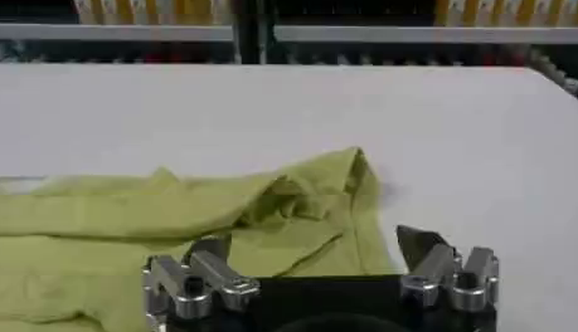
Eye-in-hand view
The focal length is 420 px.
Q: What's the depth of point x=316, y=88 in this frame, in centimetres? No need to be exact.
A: It's about 56 centimetres away.
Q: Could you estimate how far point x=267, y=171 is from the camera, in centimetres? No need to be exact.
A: The camera is 39 centimetres from point x=267, y=171.
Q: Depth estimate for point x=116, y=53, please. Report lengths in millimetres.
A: I'd say 1378 millimetres.
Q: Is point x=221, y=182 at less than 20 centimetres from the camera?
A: Nope.
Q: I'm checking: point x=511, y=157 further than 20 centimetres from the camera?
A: Yep.
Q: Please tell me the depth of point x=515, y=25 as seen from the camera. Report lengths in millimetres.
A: I'd say 1076 millimetres.
